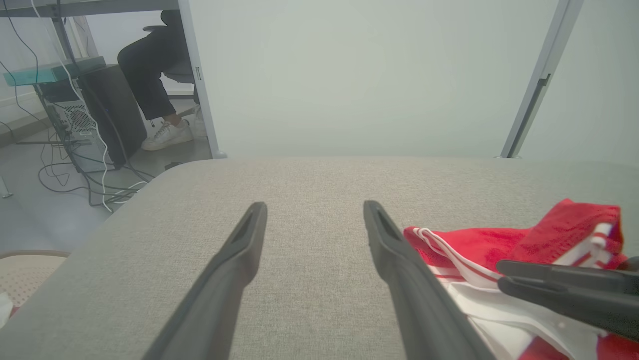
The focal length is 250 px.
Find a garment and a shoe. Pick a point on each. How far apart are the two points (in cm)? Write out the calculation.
Garment: at (147, 58), depth: about 126.6 cm
Shoe: at (196, 128), depth: about 171.5 cm
Gap in the image plane: about 26.8 cm
Depth gap = 171.5 - 126.6 = 44.9 cm
Straight-line distance = sqrt(gap in the image plane^2 + depth gap^2) = sqrt(26.8^2 + 44.9^2) = 52.3 cm
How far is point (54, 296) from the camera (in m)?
0.241
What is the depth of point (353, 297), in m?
0.230
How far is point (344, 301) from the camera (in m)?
0.227
